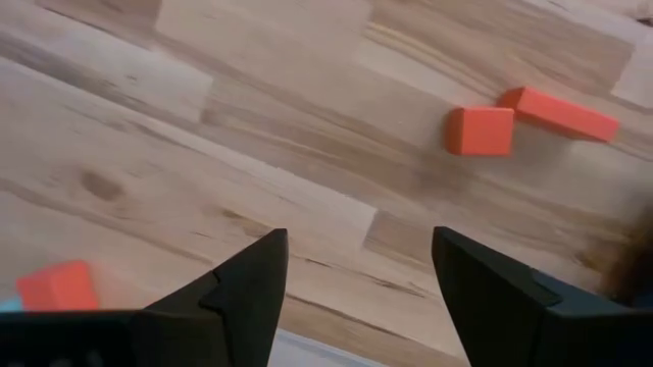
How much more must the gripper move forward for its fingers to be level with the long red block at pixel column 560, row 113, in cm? 10.6 centimetres.
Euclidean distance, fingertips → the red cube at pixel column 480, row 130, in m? 0.132 metres.
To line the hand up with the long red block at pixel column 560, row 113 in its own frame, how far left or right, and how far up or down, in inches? Right 5.0 inches / up 1.0 inches.
